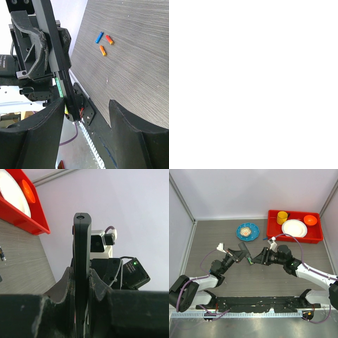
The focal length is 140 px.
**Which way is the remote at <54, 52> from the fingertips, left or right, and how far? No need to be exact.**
Left: 3 centimeters.

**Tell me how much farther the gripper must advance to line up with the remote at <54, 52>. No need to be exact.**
2 centimeters.

